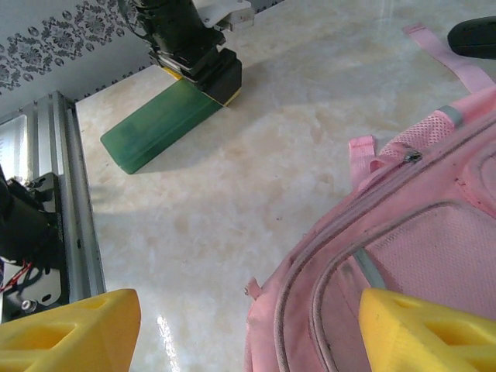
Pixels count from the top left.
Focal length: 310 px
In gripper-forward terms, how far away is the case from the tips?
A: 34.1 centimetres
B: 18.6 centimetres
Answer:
A
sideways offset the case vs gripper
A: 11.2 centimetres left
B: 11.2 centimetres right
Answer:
A
